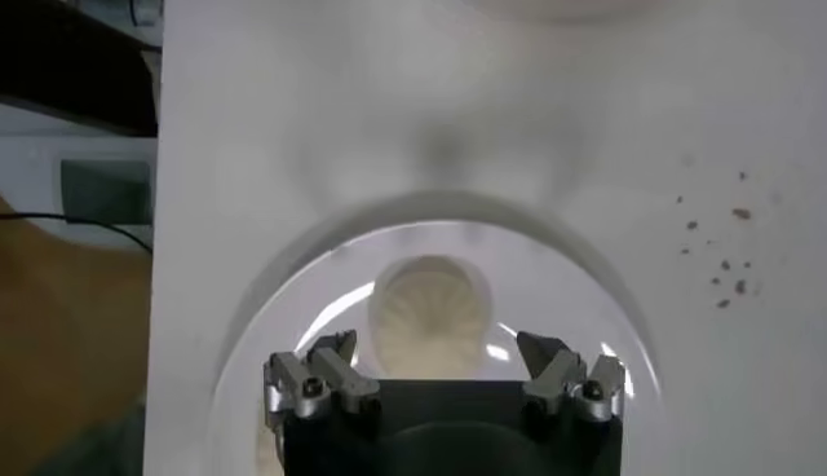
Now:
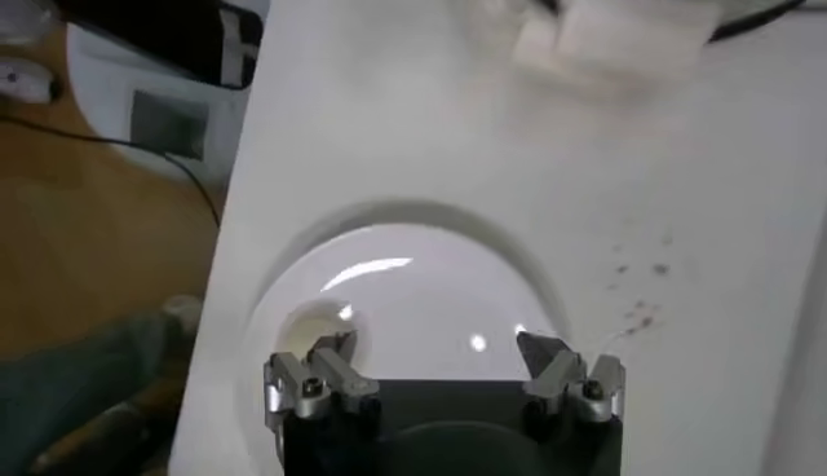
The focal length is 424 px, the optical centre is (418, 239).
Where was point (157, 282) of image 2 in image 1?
[130, 373]
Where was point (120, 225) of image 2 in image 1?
[77, 318]
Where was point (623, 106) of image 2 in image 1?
[643, 23]
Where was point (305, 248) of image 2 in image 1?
[276, 288]
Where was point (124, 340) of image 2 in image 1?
[96, 452]
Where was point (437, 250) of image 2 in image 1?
[453, 250]
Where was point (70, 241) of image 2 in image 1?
[20, 349]
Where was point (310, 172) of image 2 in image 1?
[263, 185]
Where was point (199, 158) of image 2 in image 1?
[150, 222]
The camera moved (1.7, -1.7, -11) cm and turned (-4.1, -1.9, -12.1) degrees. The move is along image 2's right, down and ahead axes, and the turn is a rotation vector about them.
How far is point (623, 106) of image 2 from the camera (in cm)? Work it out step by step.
Match in image 1: (643, 23)
Lens distortion: small
Corrected for the turn = (643, 23) rotated by (4.1, 1.9, 12.1) degrees = (716, 36)
Disparity in x = 716 - 623 = 93 px
Pixels from centre = 716 - 418 = 298 px
Depth = (focal length * move right - pixels from centre * move ahead) / disparity = (424 * 1.7 - 298 * (-11)) / 93 = (720.8 - (-3278)) / 93 = 3998.8 / 93 = 43.0 cm
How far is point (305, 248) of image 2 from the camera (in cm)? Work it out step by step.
Match in image 1: (276, 288)
Lens distortion: small
Corrected for the turn = (276, 288) rotated by (4.1, 1.9, 12.1) degrees = (288, 228)
Disparity in y = 228 - 248 = -20 px
Pixels from centre = 228 - 239 = -11 px
Depth = (focal length * move down - pixels from centre * move ahead) / disparity = (424 * (-1.7) - (-11) * (-11)) / (-20) = (-720.8 - 121) / (-20) = -841.8 / (-20) = 42.1 cm
